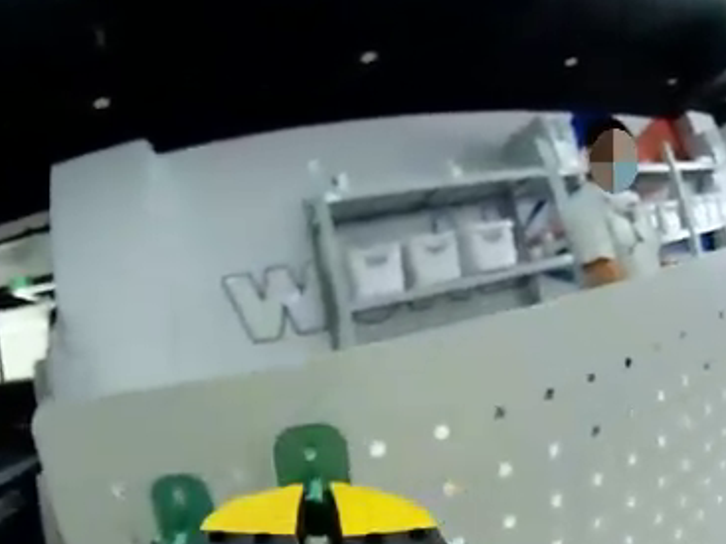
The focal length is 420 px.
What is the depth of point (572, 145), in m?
2.39
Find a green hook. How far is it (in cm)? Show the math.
Pixel: (307, 453)
Edge pixels: (275, 461), (349, 461)
Apparent size = 349 - 275 = 74 px
Actual size ≈ 2.4 cm
Depth = focal length * actual size / apparent size = 420 * 2.4 / 74 = 13.6 cm
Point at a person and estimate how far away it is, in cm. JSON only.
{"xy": [600, 202], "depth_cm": 127.6}
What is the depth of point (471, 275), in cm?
207.3
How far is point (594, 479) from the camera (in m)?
0.15
